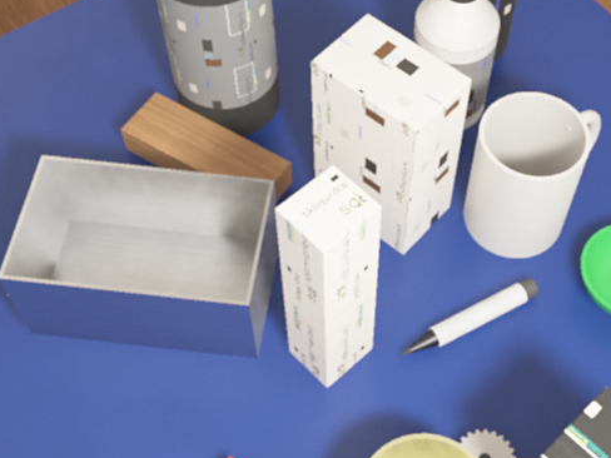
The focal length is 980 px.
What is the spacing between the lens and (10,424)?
720 millimetres

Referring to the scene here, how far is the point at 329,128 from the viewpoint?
2.398ft

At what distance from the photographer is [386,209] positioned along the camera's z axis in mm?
754

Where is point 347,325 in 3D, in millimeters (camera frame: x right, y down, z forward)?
(29, 66, 670)

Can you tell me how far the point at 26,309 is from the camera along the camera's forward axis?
2.374 ft

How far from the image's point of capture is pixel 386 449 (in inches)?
24.43

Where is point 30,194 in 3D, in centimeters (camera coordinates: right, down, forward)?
(-19.6, -2.5, 72.4)

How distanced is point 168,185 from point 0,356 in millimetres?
177

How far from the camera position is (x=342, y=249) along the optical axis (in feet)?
1.899

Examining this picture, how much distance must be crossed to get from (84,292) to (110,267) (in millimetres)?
99

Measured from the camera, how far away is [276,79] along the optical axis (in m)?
0.840

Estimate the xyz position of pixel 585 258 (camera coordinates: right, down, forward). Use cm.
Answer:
(21.7, 2.3, 74.4)

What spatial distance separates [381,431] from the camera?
0.707 meters

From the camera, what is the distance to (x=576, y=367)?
0.728m
